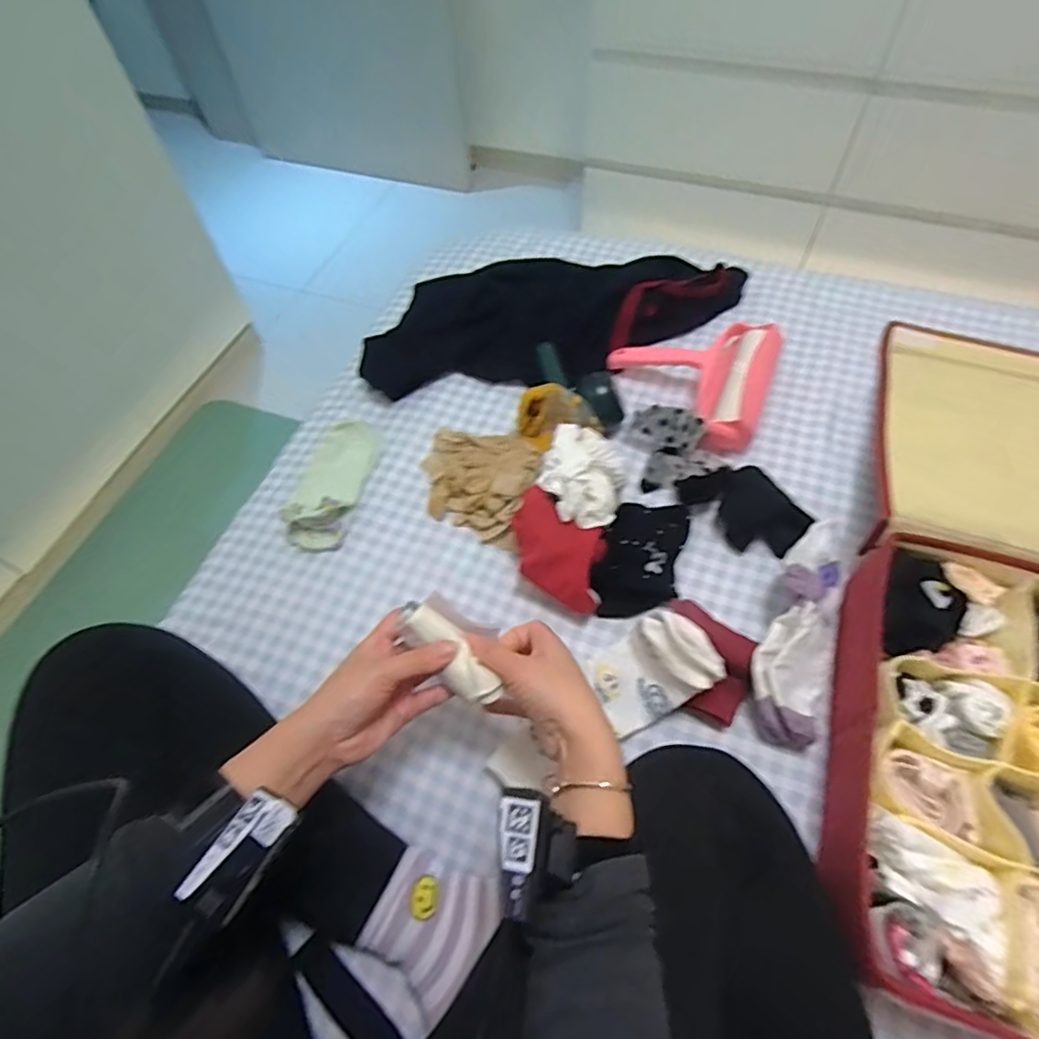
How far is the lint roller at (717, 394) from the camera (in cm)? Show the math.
Endpoints: (608, 362), (778, 362)
Physical size ≈ 21.0 cm
Size in the image = 778 − 608 = 170 px
Focal length ≈ 600 px
Distance from the camera = focal length × physical size / size in the image = 600 × 21.0 / 170 = 74.1 cm
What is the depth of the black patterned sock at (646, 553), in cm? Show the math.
Endpoints: (631, 503), (631, 617)
Physical size ≈ 11.8 cm
Size in the image = 617 − 503 = 114 px
Distance from the camera = focal length × physical size / size in the image = 600 × 11.8 / 114 = 62.1 cm
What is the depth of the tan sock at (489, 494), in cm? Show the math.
Endpoints: (513, 429), (470, 532)
Physical size ≈ 12.5 cm
Size in the image = √((513 − 470)² + (532 − 429)²) = 112 px
Distance from the camera = focal length × physical size / size in the image = 600 × 12.5 / 112 = 67.0 cm
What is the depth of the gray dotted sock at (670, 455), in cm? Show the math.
Endpoints: (641, 492), (720, 460)
Physical size ≈ 9.7 cm
Size in the image = √((720 − 641)² + (492 − 460)²) = 85 px
Distance from the camera = focal length × physical size / size in the image = 600 × 9.7 / 85 = 68.5 cm
